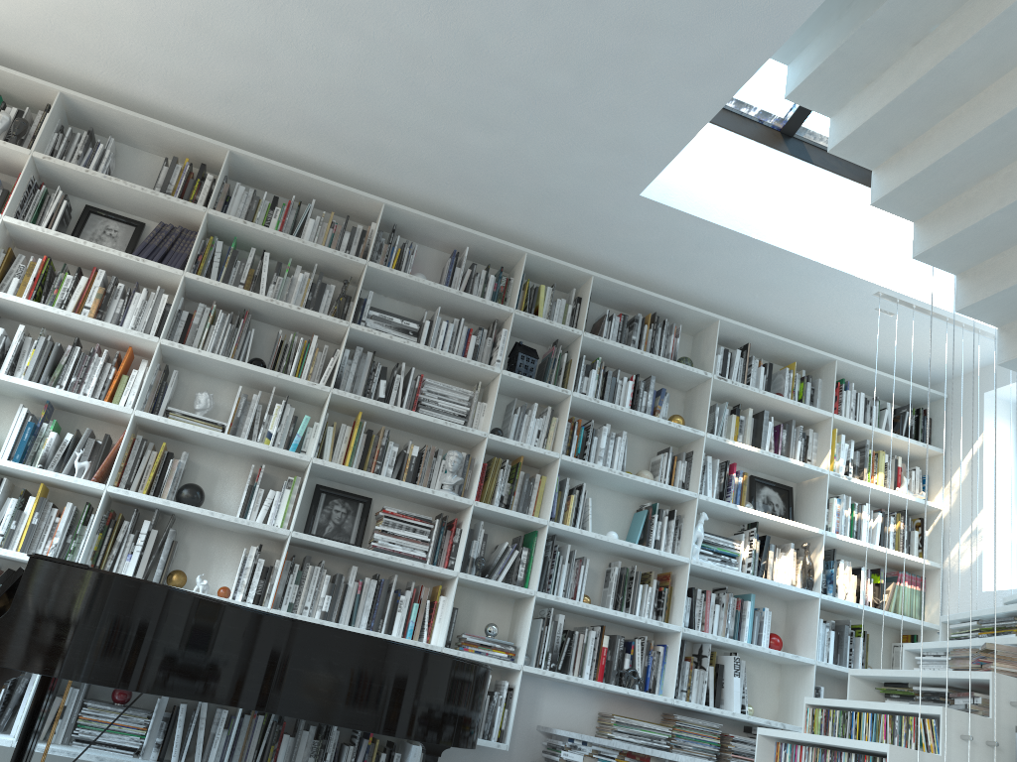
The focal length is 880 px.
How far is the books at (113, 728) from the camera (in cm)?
389.9
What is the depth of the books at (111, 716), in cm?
391.4
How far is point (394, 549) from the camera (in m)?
4.495
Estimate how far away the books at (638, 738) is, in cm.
462.5
